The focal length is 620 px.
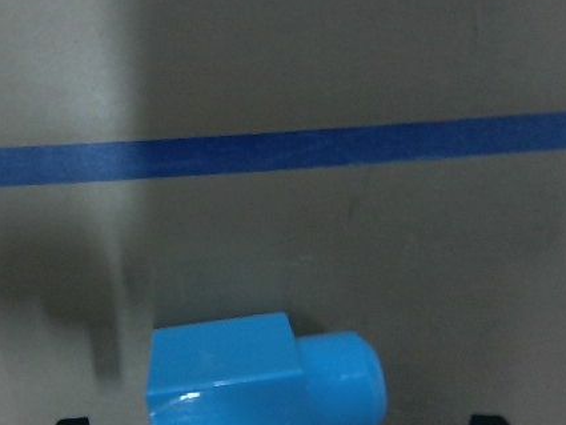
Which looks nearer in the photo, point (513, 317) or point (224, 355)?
point (224, 355)

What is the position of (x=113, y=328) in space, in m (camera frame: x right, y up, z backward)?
(-0.046, -0.031, -0.164)

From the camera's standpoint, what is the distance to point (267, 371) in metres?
0.135

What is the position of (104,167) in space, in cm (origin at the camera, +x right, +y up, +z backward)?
(-4.5, 1.1, -15.1)

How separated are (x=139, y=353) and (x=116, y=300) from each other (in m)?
0.017

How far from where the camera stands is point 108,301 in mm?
161

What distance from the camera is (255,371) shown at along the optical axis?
136mm

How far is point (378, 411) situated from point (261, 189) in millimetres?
60

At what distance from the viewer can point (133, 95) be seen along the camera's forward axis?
0.478 ft

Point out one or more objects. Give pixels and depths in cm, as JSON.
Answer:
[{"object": "brick", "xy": [252, 413], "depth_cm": 13.4}]

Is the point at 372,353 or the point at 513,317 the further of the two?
the point at 513,317

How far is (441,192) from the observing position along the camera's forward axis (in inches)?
6.31

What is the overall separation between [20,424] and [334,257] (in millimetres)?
101

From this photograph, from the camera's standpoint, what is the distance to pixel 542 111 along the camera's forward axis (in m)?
0.157

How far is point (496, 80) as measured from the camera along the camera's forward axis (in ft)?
0.501

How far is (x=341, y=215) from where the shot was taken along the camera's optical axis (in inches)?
6.31
